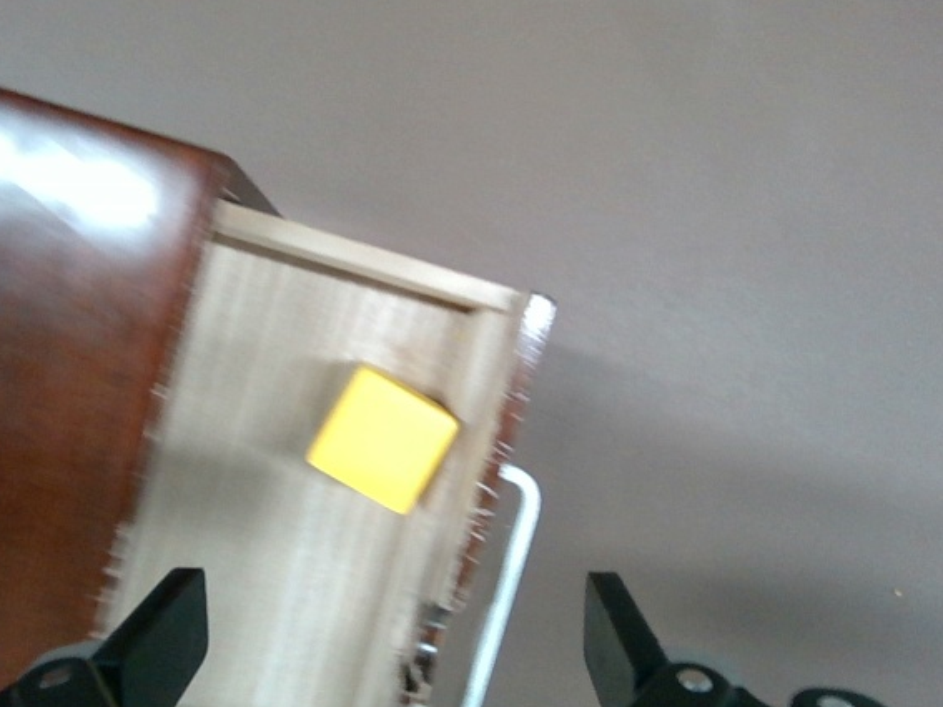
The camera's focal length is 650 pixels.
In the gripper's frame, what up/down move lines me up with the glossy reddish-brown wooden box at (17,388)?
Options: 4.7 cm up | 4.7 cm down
4.7 cm up
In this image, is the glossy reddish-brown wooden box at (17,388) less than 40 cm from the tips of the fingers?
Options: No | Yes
Yes
